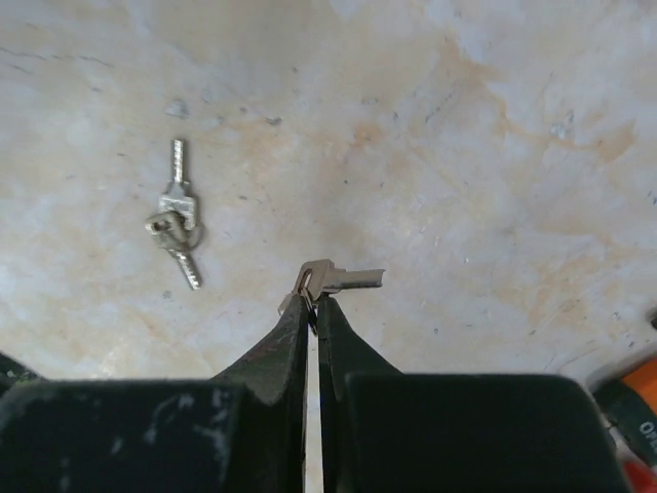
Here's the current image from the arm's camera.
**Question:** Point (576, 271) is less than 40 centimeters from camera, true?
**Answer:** yes

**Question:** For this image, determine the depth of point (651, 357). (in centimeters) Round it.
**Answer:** 21 centimeters

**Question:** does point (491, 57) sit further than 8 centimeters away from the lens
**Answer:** yes

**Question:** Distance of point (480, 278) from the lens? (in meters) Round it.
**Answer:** 0.20 meters

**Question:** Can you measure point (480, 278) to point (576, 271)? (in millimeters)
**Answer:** 48 millimeters

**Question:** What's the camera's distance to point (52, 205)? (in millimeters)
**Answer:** 190 millimeters

